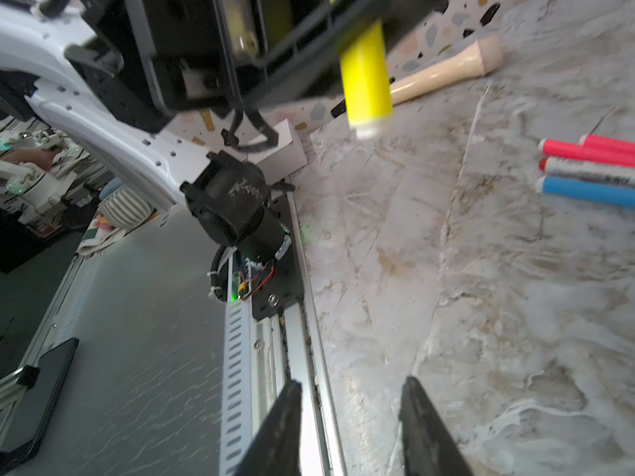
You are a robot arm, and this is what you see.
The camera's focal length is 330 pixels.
### If I wanted my jaws lined up with the white pen at (x=557, y=166), how far would I slide sideways? [mm]
215 to the right

### Tell me how far the end effector's fingertips are from the blue pen at (x=598, y=192). [mm] Digits only.
326

### remaining TCP advance to the white pen at (x=557, y=166)? [mm] Digits only.
268

